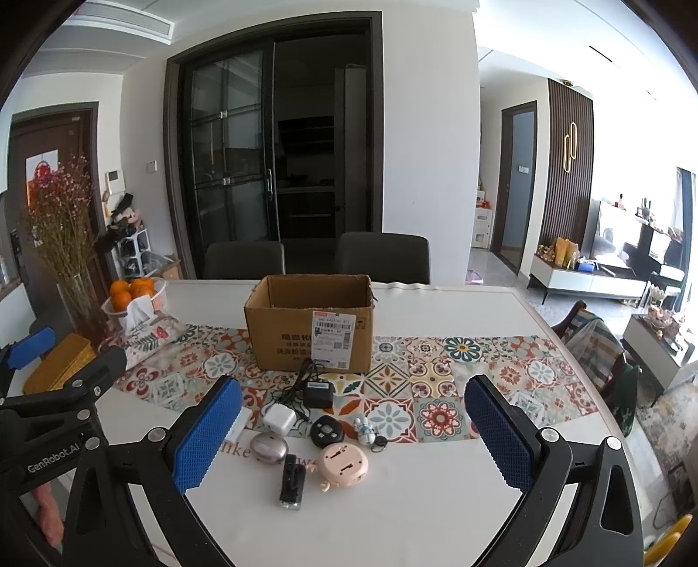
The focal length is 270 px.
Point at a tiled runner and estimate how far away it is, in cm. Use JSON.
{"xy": [408, 396], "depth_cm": 47.4}
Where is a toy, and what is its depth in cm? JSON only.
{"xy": [343, 463], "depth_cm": 32.2}
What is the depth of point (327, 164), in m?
3.24
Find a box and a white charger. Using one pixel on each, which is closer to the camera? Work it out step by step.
Box: pixel (289, 298), depth ≈ 62.5 cm
White charger: pixel (279, 418), depth ≈ 39.8 cm
Compare the depths: 39.8 < 62.5
Closer to the camera: white charger
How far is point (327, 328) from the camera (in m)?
0.48
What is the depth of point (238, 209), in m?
1.75
